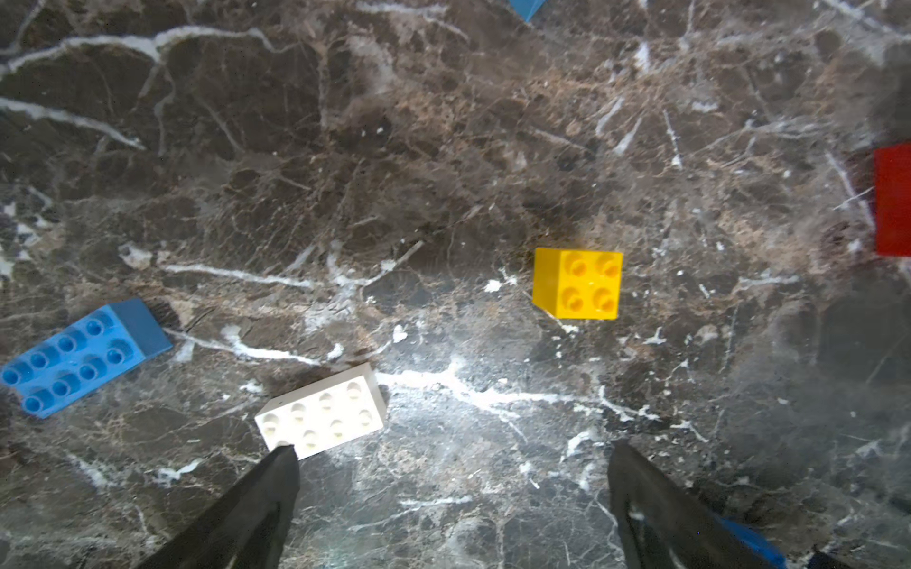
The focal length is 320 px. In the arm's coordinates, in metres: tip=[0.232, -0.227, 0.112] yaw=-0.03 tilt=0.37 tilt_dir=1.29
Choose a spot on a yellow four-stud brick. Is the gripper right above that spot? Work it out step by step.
Yellow four-stud brick: at (578, 285)
Going straight down, the gripper lands at: (436, 352)
Gap right in the image ≈ 0.068 m
Gap up in the image ≈ 0.043 m
Image right, in the arm's axes = (cos(yaw), sin(yaw)) = (cos(-0.03), sin(-0.03)) = (1.000, -0.030)
Image up, in the arm's axes = (-sin(yaw), cos(yaw)) = (0.030, 1.000)
Move = gap right × image right + gap up × image up = 0.068 × (1.000, -0.030) + 0.043 × (0.030, 1.000) = (0.069, 0.041) m
Target = tip + move = (0.232, -0.227) + (0.069, 0.041) = (0.301, -0.186) m
Length of the move = √(0.069² + 0.041²) = 0.080 m
Lined up (within 0.02 m)? 0.080 ≥ 0.02, so no
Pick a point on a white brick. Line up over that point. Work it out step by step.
White brick: at (323, 411)
Going straight down, the gripper lands at: (436, 352)
Gap right in the image ≈ -0.064 m
Gap up in the image ≈ -0.024 m
Image right, in the arm's axes = (cos(yaw), sin(yaw)) = (cos(-0.03), sin(-0.03)) = (1.000, -0.030)
Image up, in the arm's axes = (-sin(yaw), cos(yaw)) = (0.030, 1.000)
Move = gap right × image right + gap up × image up = -0.064 × (1.000, -0.030) + (-0.024) × (0.030, 1.000) = (-0.065, -0.022) m
Target = tip + move = (0.232, -0.227) + (-0.065, -0.022) = (0.167, -0.249) m
Length of the move = √((-0.065)² + (-0.022)²) = 0.069 m
Lined up before moving (within 0.02 m)? 0.069 ≥ 0.02, so no
